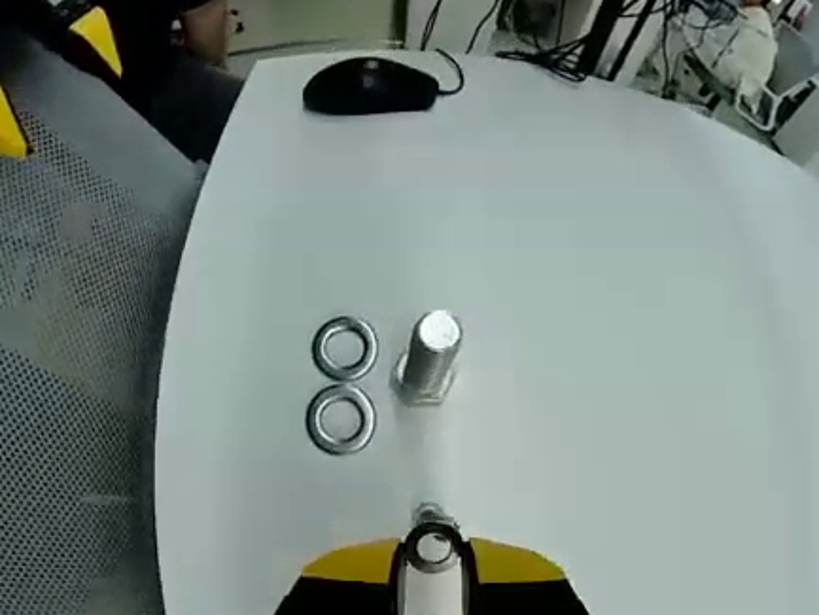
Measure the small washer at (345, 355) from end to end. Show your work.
Actual span ≈ 3.6 cm
Edges: (345, 316), (345, 381)
Apparent span = 381 - 316 = 65 px
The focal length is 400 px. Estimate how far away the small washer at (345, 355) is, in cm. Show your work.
Distance from the camera = focal length × actual span / apparent span = 400 × 3.6 / 65 = 22.2 cm
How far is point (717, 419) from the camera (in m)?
0.221
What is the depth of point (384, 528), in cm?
18.8
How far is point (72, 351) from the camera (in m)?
0.167
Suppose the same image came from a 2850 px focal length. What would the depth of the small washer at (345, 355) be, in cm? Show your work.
Distance from the camera = focal length × actual span / apparent span = 2850 × 3.6 / 65 = 157.8 cm
